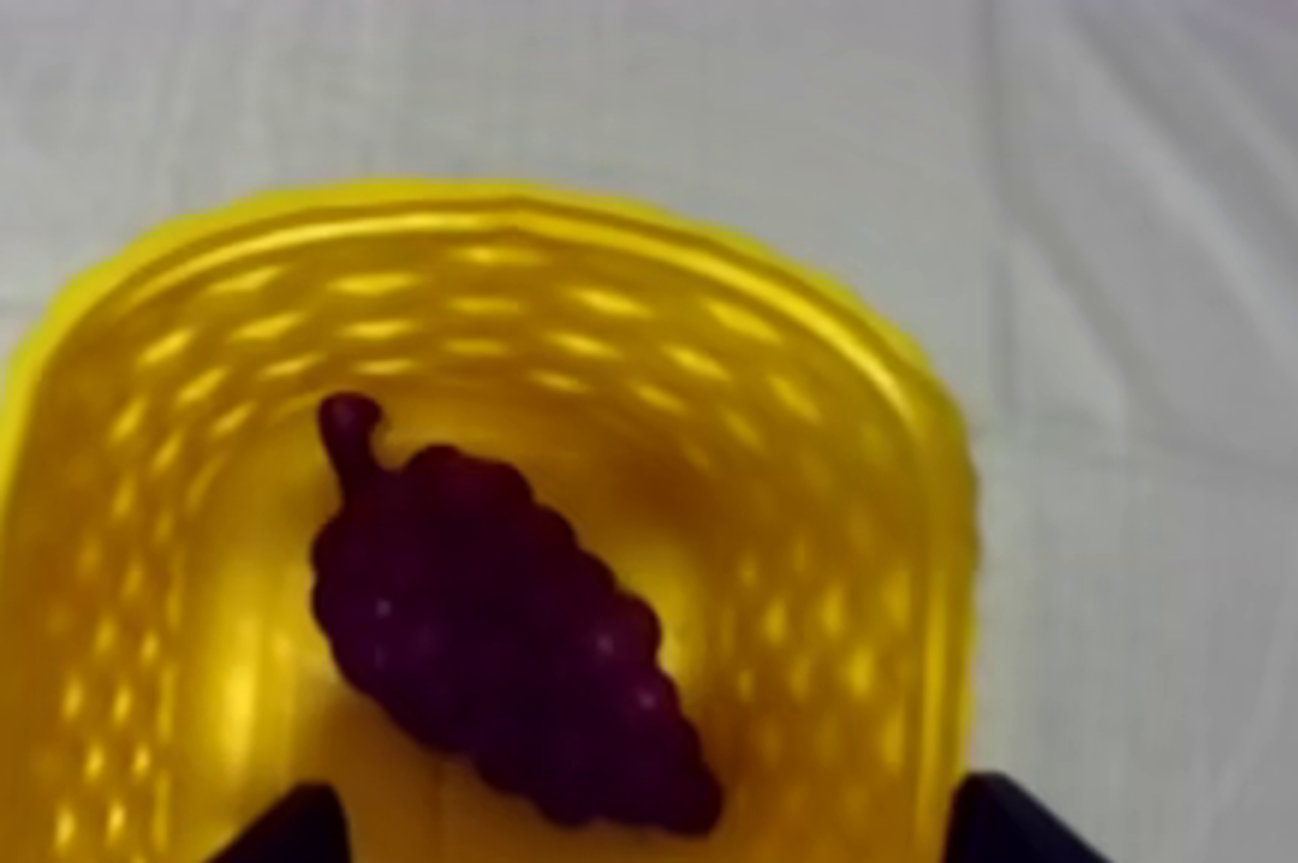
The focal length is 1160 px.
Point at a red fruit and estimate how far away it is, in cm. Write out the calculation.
Location: (489, 632)
Edges: (343, 487), (690, 834)
Size in the image = √((690 − 343)² + (834 − 487)²) = 491 px
True size ≈ 11.6 cm
Depth = focal length × true size ÷ size in the image = 1160 × 11.6 ÷ 491 = 27.4 cm
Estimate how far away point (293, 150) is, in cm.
29.7
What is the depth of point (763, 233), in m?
0.322
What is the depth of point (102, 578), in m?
0.208
